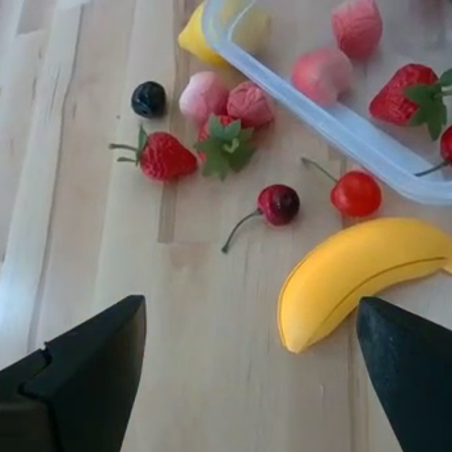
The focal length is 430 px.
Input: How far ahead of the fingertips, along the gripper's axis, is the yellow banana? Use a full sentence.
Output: In the gripper's forward direction, the gap from the tips to the yellow banana measures 82 millimeters.
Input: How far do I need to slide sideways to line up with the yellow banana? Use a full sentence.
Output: The lateral shift required before the jaws line up with the yellow banana is 61 millimeters to the right.
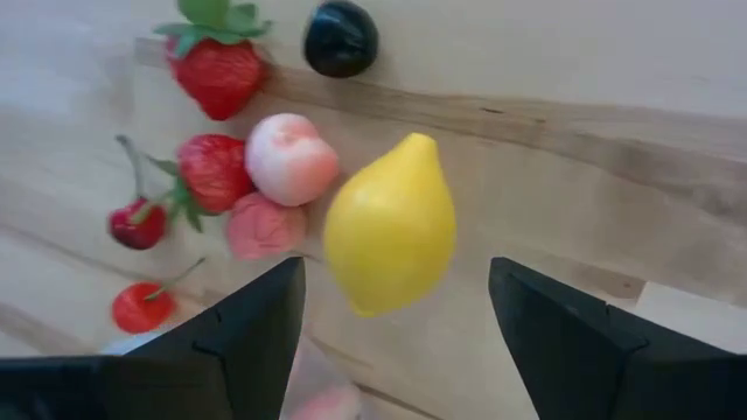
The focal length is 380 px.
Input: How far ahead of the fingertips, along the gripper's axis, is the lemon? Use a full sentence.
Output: In the gripper's forward direction, the gap from the tips to the lemon measures 8 millimeters.
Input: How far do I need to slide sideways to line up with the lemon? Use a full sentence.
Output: The lateral shift required before the jaws line up with the lemon is 6 millimeters to the left.
